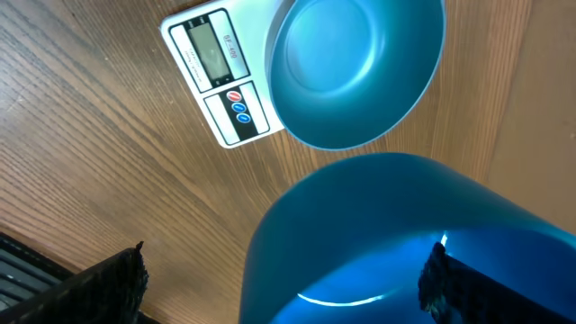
(1) Estimate, in the real 3D scene, the distance from the spot at (109, 90) to the bowl seen at (361, 73). Answer in a sentence.
Solution: The real-world distance between the spot at (109, 90) and the bowl seen at (361, 73) is approximately 260 mm.
(2) Find which of the spot at (125, 222) and the scale seen at (220, 76) lies farther from the camera. Answer in a sentence.
Solution: From the camera's viewpoint, the farther of the spot at (125, 222) and the scale seen at (220, 76) is the spot at (125, 222).
(3) distance from camera to the bowl seen at (361, 73)? Answer in a sentence.
Solution: The bowl seen at (361, 73) sits 324 mm from the camera.
(4) Tell me how far into the scene the spot at (306, 120) sits, measured from the camera. Answer in a sentence.
Solution: Relative to the camera, the spot at (306, 120) sits at a depth of 301 mm.
(5) camera to the spot at (510, 144) distance pls
Answer in a sentence.
Solution: The camera sees the spot at (510, 144) at a depth of 557 mm.
(6) Say the depth of the spot at (74, 77). Answer in a sentence.
Solution: The spot at (74, 77) sits 264 mm from the camera.
